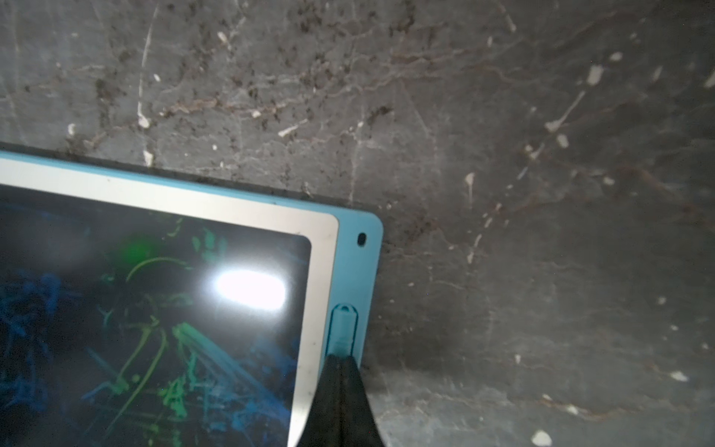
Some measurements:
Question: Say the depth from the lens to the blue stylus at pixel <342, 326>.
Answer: about 3.7in

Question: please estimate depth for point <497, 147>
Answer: about 3.4in

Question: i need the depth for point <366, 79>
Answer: about 3.3in

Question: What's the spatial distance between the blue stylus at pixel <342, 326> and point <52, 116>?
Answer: about 5.1in

